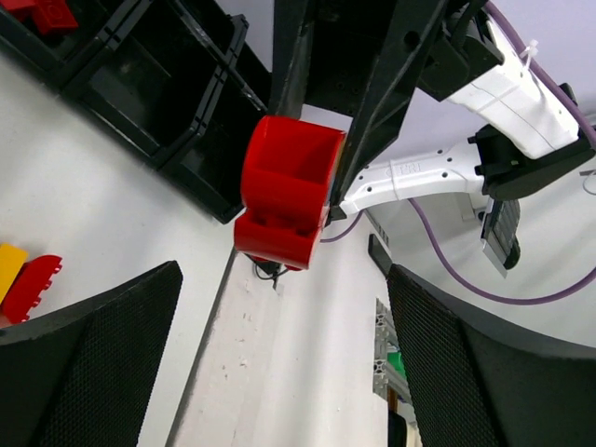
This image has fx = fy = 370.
true width of the red lego = 3.2 centimetres.
measured depth of the red lego = 13.0 centimetres.
physical length of the red lego = 5.4 centimetres.
